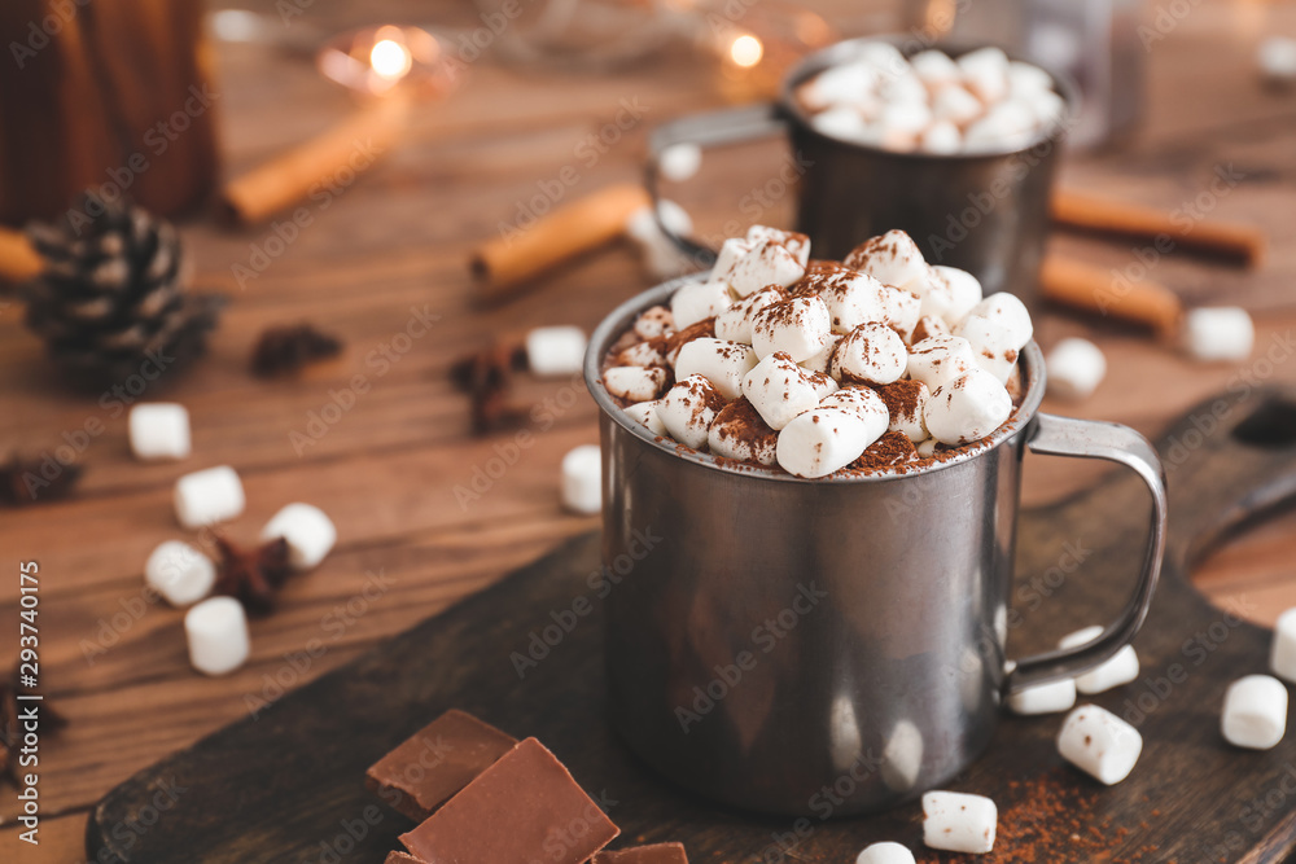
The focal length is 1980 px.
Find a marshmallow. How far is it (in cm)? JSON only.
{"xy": [826, 441], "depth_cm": 33.6}
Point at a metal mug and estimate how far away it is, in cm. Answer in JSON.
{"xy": [826, 604], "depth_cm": 35.5}
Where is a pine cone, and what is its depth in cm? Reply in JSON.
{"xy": [115, 295], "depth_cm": 51.8}
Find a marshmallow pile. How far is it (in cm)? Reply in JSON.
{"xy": [821, 358], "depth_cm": 36.1}
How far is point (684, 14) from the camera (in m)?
0.76
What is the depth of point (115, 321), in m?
0.52
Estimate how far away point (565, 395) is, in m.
0.53
